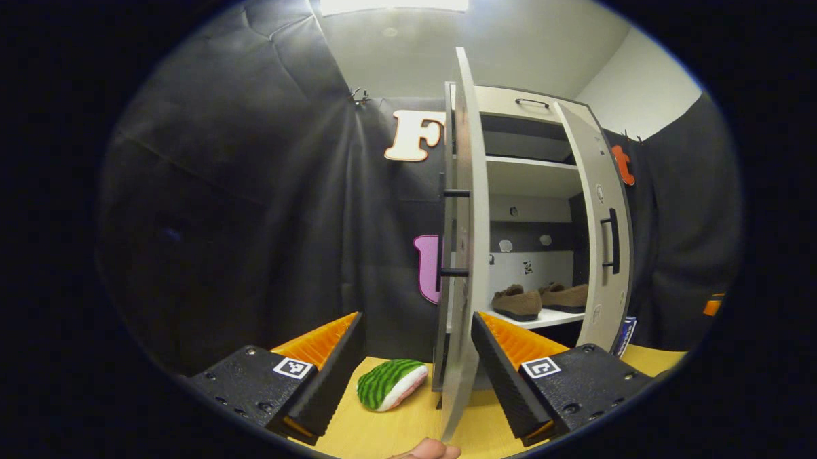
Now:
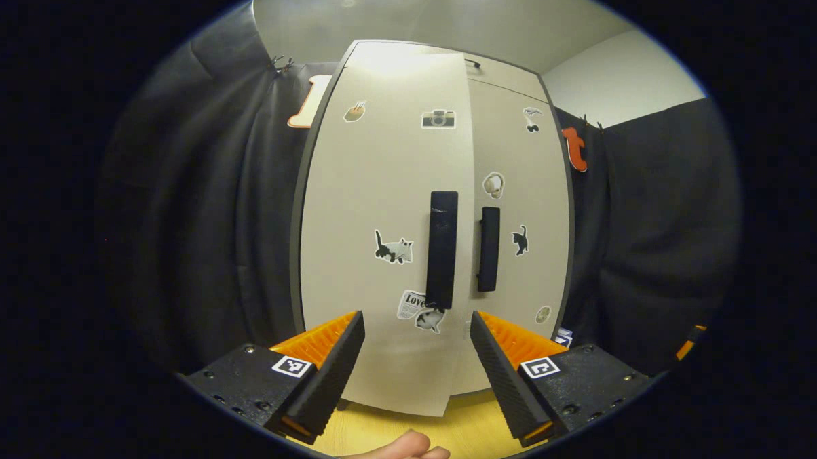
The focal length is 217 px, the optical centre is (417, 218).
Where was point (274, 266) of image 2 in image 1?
[378, 281]
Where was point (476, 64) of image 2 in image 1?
[545, 104]
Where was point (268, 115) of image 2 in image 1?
[359, 146]
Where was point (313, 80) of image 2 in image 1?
[397, 115]
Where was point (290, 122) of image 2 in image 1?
[387, 154]
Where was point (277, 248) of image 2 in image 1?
[382, 265]
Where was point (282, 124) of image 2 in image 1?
[376, 155]
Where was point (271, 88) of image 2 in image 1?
[355, 120]
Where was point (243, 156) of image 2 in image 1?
[345, 182]
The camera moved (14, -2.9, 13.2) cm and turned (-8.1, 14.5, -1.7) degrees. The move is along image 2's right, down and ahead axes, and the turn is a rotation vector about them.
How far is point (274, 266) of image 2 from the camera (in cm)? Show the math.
Match in image 1: (378, 281)
Lens distortion: too large to triangulate
Depth ≈ 60.0 cm
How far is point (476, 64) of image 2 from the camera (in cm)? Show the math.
Match in image 1: (545, 104)
Lens distortion: too large to triangulate
Depth ≈ 38.6 cm
